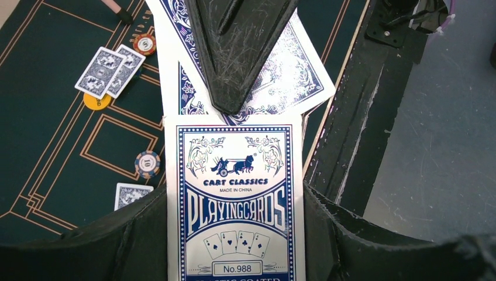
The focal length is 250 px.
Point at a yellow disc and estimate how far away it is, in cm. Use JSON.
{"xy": [95, 102], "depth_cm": 42.8}
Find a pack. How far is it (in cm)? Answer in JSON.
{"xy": [233, 152], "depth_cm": 12.1}
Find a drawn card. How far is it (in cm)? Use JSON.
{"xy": [292, 76], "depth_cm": 12.7}
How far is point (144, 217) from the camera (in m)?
0.090
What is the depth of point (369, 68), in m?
0.457
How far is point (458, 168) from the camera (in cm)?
42.6
